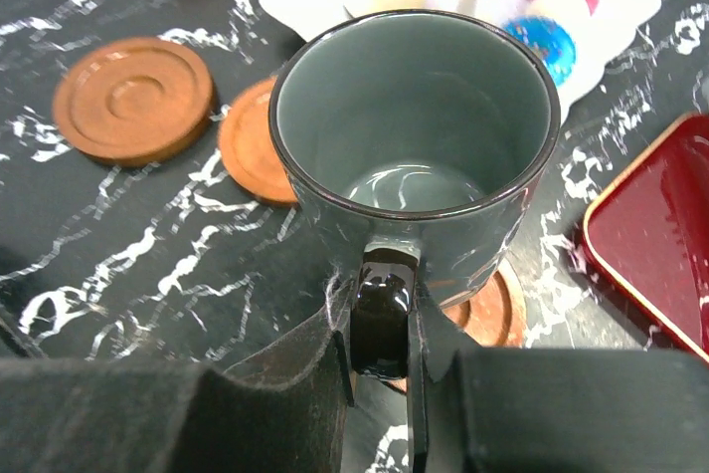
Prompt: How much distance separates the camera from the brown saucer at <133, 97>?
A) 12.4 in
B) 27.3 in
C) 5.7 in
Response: A)

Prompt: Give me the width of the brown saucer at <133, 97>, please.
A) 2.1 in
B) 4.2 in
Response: B)

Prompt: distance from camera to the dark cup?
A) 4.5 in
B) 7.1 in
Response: B)

